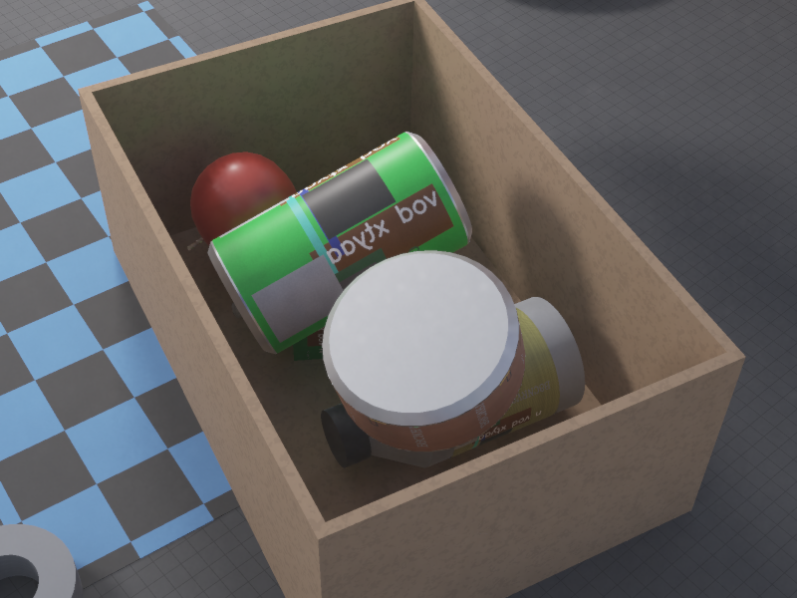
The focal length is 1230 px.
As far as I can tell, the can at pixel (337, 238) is 595 millimeters from the camera.
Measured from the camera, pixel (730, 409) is 655 millimeters away.
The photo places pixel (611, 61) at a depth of 859 millimeters.
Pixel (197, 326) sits 544 millimeters from the camera.
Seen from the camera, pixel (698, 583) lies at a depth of 584 millimeters.
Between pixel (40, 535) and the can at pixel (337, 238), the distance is 198 millimeters.
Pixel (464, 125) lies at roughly 690 millimeters from the camera.
